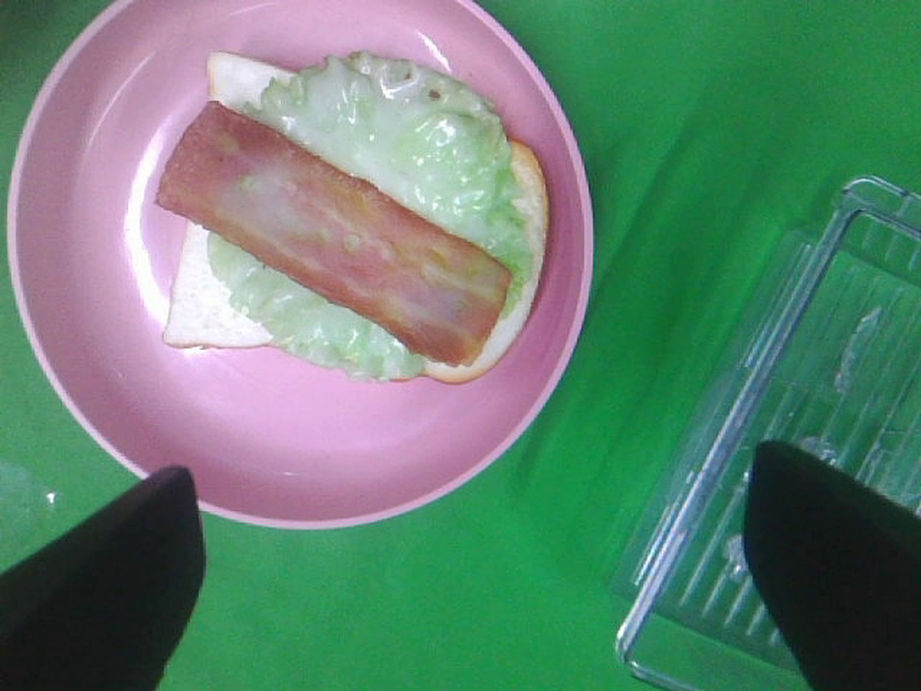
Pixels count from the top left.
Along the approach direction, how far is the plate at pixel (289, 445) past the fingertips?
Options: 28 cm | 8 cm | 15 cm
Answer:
15 cm
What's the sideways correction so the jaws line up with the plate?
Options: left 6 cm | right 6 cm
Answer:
left 6 cm
